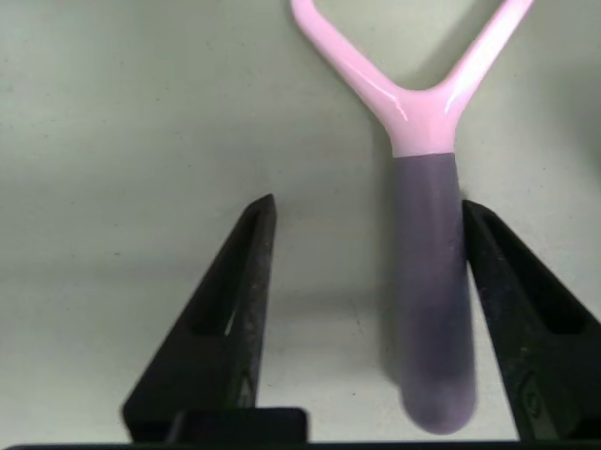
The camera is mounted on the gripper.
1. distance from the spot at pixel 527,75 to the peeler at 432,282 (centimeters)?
6.7 centimeters
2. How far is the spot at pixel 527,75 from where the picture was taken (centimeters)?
11.2 centimeters
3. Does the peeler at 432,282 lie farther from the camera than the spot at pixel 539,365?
yes
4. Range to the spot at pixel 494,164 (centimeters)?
11.8 centimeters
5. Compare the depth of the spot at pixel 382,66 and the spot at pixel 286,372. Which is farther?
the spot at pixel 286,372
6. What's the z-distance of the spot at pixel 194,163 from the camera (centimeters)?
12.6 centimeters
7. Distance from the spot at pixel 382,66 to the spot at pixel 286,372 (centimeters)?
10.3 centimeters
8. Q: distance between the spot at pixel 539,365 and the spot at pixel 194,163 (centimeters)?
10.5 centimeters
